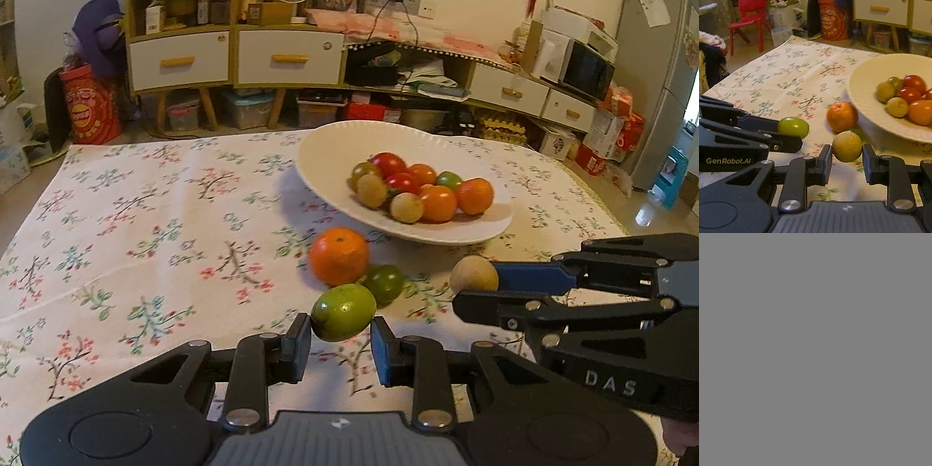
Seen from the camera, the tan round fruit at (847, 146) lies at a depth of 137 millimetres.
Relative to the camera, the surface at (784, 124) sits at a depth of 200 millimetres.
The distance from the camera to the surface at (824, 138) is 256 millimetres.
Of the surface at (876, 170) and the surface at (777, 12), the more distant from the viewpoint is the surface at (777, 12).
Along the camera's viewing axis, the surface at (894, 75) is 302 millimetres out.
